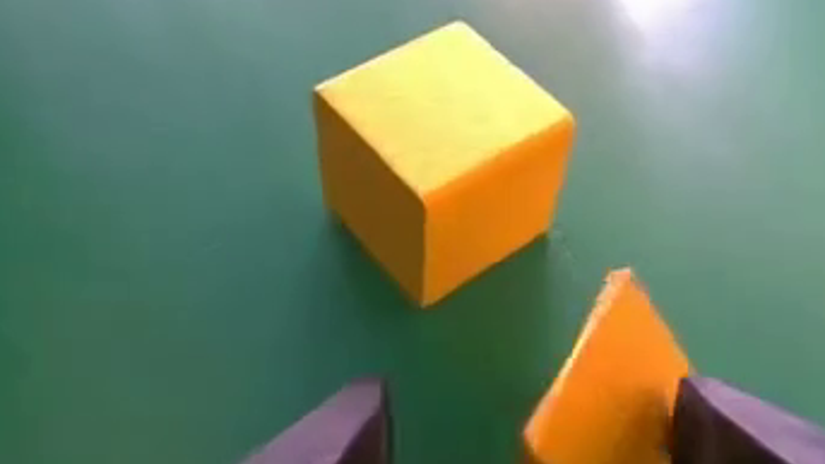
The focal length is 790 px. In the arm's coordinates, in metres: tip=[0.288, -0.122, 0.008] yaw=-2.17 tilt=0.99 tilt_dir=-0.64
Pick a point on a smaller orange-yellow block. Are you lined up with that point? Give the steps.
Smaller orange-yellow block: at (604, 438)
Spot straight below the gripper: (551, 409)
Gap right in the picture ≈ 0.006 m
Gap up in the picture ≈ -0.004 m
Picture right, in the arm's axes = (cos(yaw), sin(yaw)) = (cos(-2.17), sin(-2.17)) = (-0.564, -0.826)
Picture up, in the arm's axes = (-sin(yaw), cos(yaw)) = (0.826, -0.564)
Move = gap right · picture right + gap up · picture up = 0.006 · (-0.564, -0.826) + (-0.004) · (0.826, -0.564) = (-0.007, -0.003) m
New position = tip + move = (0.288, -0.122) + (-0.007, -0.003) = (0.281, -0.125) m
Length of the move = √((-0.007)² + (-0.003)²) = 0.008 m
Lined up (within 0.02 m)? 0.008 < 0.02, so yes
